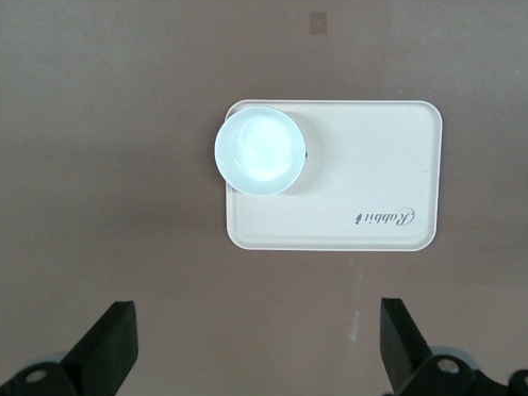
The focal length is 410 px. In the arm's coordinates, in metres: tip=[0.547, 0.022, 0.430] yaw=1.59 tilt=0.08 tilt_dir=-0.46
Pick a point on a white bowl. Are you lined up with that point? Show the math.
White bowl: at (260, 151)
Spot straight below the gripper: (290, 149)
Gap right in the picture ≈ -0.042 m
Gap up in the picture ≈ -0.004 m
Picture right, in the arm's axes = (cos(yaw), sin(yaw)) = (cos(1.59), sin(1.59)) = (-0.019, 1.000)
Picture up, in the arm's axes = (-sin(yaw), cos(yaw)) = (-1.000, -0.019)
Move = gap right × picture right + gap up × picture up = -0.042 × (-0.019, 1.000) + (-0.004) × (-1.000, -0.019) = (0.005, -0.042) m
Target = tip + move = (0.547, 0.022) + (0.005, -0.042) = (0.552, -0.020) m
Length of the move = √(0.005² + (-0.042)²) = 0.042 m
Lined up (within 0.02 m)? 0.042 ≥ 0.02, so no
